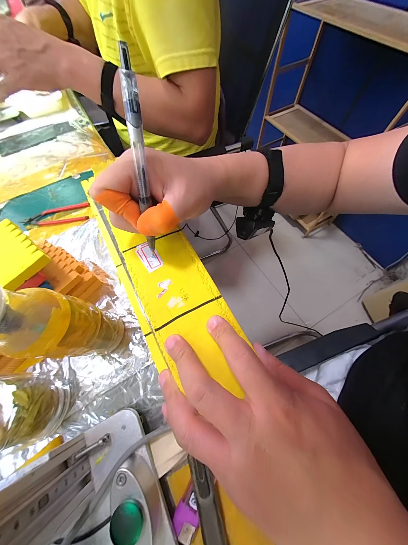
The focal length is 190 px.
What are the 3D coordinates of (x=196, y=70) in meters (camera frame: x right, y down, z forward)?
(-0.013, -0.368, 0.339)

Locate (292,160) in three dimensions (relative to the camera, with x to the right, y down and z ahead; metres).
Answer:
(0.119, -0.148, 0.248)

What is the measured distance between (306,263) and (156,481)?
1211mm

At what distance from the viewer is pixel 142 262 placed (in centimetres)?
20.1

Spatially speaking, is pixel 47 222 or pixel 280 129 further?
pixel 280 129

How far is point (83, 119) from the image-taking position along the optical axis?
47.4cm

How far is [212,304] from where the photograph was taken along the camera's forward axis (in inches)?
7.25

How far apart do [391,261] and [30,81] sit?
5.055 ft

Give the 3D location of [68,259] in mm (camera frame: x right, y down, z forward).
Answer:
(-184, -17, 252)

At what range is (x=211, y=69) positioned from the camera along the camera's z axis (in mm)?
353

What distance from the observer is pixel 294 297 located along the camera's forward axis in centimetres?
103.4

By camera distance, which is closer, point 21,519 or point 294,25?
point 21,519

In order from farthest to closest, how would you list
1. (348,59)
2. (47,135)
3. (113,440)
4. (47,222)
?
1. (348,59)
2. (47,135)
3. (47,222)
4. (113,440)

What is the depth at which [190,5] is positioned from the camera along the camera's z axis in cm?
28.7

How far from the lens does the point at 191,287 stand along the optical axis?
19.2 centimetres

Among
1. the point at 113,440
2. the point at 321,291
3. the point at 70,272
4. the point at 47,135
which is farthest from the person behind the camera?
the point at 321,291

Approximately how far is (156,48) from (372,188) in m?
0.425

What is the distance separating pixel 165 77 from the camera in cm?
34.1

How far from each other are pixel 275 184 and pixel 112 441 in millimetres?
338

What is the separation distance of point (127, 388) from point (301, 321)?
96.1 centimetres

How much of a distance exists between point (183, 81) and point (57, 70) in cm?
22.7

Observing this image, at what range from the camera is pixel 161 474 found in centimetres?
17.2

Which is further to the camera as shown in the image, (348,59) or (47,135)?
(348,59)
